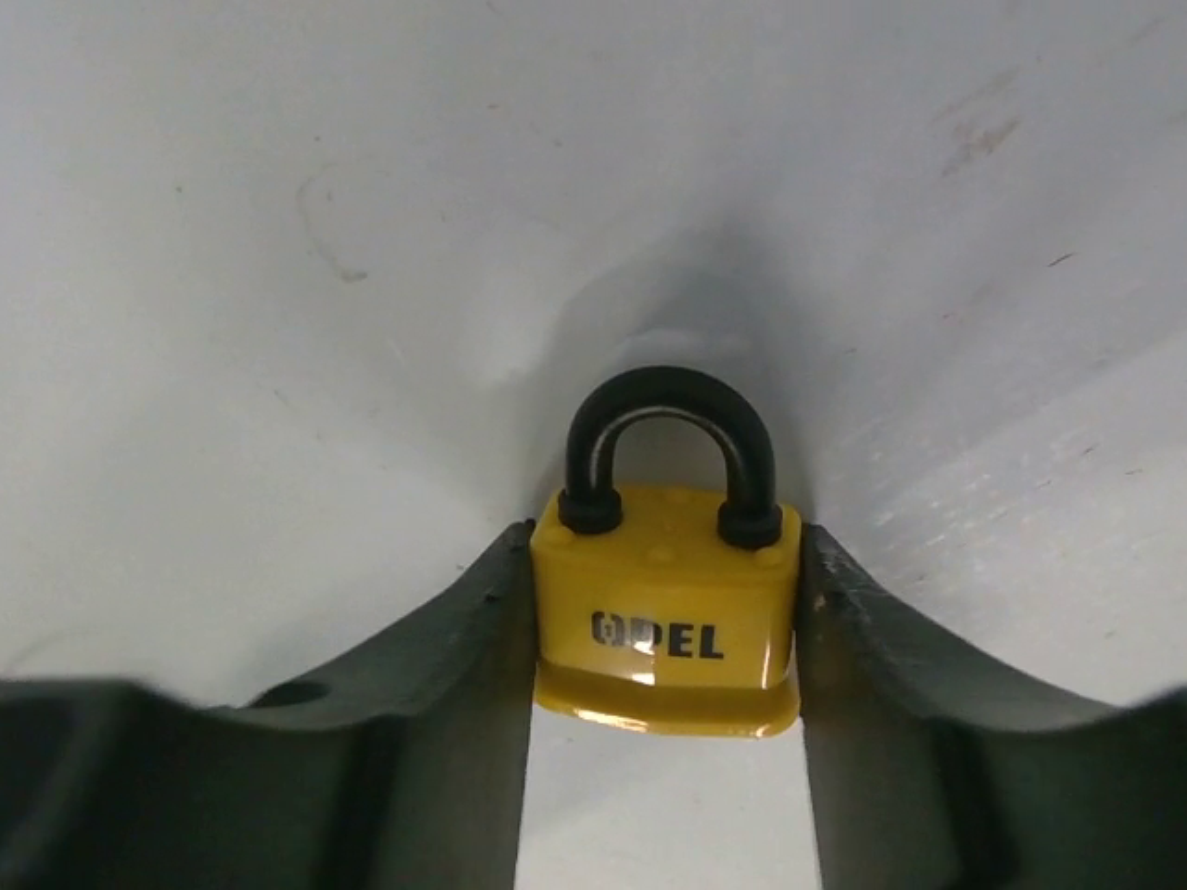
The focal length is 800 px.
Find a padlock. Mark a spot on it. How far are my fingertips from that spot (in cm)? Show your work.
Where the fingertips would meet: pixel (676, 548), depth ≈ 14.9 cm
Padlock: pixel (664, 564), depth ≈ 12.4 cm
Ahead = object depth - fingertip depth = 12.4 - 14.9 = -2.5 cm
Right of the fingertips ≈ -0.1 cm
Down from the fingertips ≈ -0.1 cm
Straight-line distance = √(ahead² + right² + down²) = √((-2.5)² + (-0.1)² + (-0.1)²) = 2.5 cm
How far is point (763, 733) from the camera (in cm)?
13.3
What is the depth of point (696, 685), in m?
0.13
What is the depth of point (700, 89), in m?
0.10
